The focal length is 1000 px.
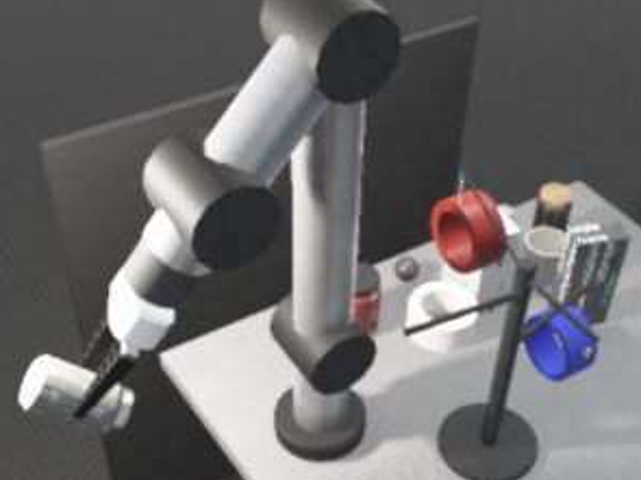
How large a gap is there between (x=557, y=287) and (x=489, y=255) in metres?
0.330

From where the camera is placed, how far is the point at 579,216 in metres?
1.836

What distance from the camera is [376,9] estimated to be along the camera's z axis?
981mm

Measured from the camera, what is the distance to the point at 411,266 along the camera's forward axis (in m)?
1.657

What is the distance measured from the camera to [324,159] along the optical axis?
42.88 inches

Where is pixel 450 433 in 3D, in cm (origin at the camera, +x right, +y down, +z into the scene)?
(18.8, 27.8, 141.4)

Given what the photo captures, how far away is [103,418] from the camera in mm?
1124

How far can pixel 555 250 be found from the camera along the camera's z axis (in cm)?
169.0

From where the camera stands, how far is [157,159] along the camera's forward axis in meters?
1.021

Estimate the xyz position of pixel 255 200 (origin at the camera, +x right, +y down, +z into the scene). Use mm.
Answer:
(-62, -37, 983)

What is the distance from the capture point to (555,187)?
1705 millimetres

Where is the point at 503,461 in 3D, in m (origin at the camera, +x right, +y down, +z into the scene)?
(0.257, 0.312, 1.376)

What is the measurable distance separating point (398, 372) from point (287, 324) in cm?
29.2

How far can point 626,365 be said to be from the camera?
1543 millimetres

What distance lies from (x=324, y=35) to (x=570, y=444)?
75.6cm
